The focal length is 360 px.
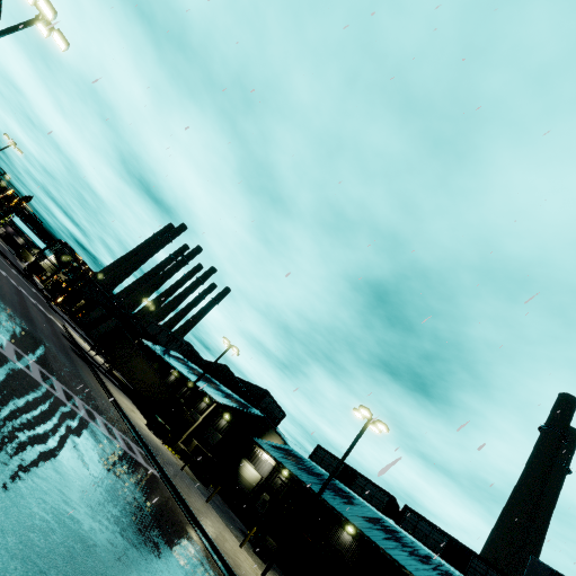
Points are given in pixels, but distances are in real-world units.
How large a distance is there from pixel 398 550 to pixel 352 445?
1117cm

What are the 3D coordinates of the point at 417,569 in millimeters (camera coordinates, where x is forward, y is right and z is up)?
(23878, 8532, -18528)

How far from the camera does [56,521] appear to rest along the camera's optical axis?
740cm

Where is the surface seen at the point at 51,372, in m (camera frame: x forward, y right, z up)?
(18.53, -12.10, -4.30)

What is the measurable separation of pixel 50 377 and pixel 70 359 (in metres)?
12.2

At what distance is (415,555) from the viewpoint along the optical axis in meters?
26.3

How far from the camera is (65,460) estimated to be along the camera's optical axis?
34.3 feet

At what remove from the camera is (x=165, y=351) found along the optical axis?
52.1m

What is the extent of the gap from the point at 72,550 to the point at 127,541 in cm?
281

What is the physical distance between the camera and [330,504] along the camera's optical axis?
2850 cm

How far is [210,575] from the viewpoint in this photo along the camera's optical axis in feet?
41.5

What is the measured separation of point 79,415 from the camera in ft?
52.6

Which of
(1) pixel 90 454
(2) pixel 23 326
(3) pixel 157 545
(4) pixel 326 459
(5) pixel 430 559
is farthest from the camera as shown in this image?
(4) pixel 326 459

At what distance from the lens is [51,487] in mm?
8394

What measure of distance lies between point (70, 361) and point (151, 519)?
62.5 feet

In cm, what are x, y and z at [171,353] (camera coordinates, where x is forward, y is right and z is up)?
(5323, -1709, -956)

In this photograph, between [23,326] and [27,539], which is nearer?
[27,539]

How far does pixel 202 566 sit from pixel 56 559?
8151mm

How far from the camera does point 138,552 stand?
30.6 ft

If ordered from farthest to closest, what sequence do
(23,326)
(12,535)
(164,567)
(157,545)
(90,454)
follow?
(23,326) → (90,454) → (157,545) → (164,567) → (12,535)

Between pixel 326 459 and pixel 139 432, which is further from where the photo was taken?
pixel 326 459

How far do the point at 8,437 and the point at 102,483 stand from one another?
149 inches

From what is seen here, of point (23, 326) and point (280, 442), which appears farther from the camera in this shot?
point (280, 442)
